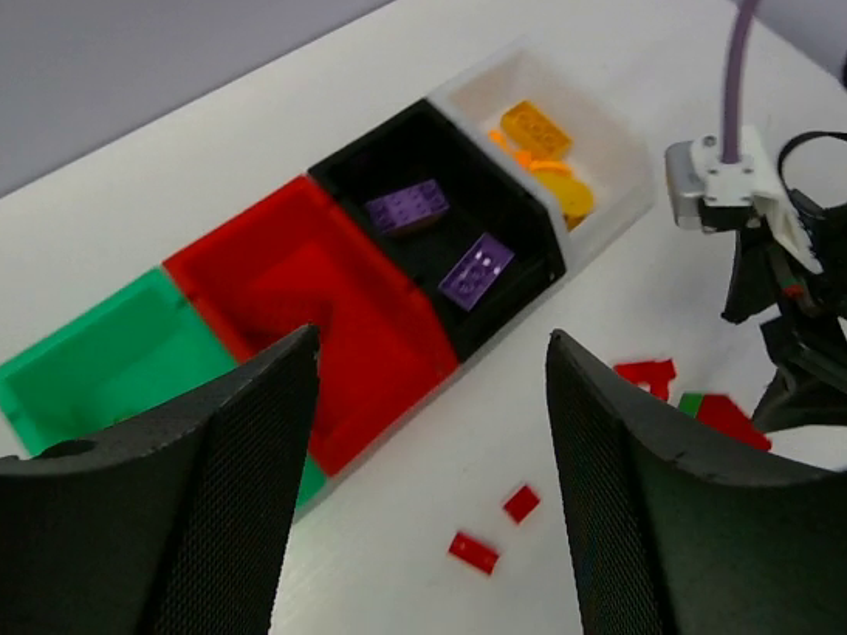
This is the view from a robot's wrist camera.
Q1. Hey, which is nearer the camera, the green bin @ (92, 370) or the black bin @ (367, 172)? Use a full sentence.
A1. From the camera's viewpoint, the closer of the green bin @ (92, 370) and the black bin @ (367, 172) is the green bin.

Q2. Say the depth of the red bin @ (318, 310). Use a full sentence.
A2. The red bin @ (318, 310) lies at roughly 18.6 in from the camera.

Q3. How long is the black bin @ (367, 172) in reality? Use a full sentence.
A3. Judging from the image, the black bin @ (367, 172) is about 7.2 in long.

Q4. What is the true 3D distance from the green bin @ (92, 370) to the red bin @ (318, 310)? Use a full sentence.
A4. In the real scene, the green bin @ (92, 370) and the red bin @ (318, 310) are separated by 6.3 in, point to point.

